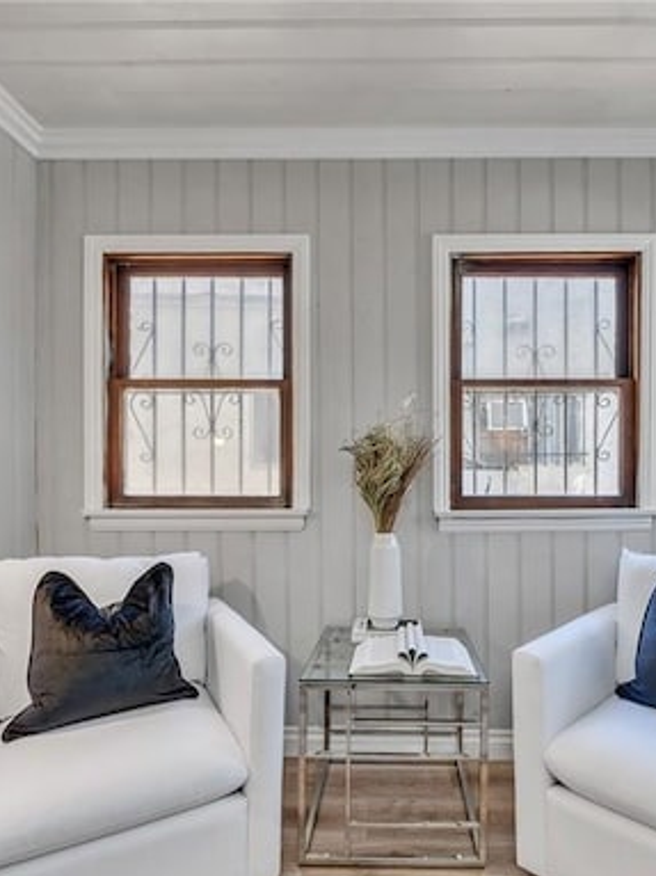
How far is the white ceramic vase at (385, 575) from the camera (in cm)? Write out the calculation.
Endpoints: (385, 532), (385, 629)
True span ≈ 35.0 cm
Span in pixels = 629 − 532 = 97 px
Focal length ≈ 630 px
Distance from the camera = focal length × true span / span in pixels = 630 × 35.0 / 97 = 227.3 cm
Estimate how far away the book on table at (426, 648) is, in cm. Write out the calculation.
Endpoints: (348, 667), (477, 668)
True span ≈ 39.1 cm
Span in pixels = √((477 − 348)² + (668 − 667)²) = 129 px
Distance from the camera = focal length × true span / span in pixels = 630 × 39.1 / 129 = 191.0 cm
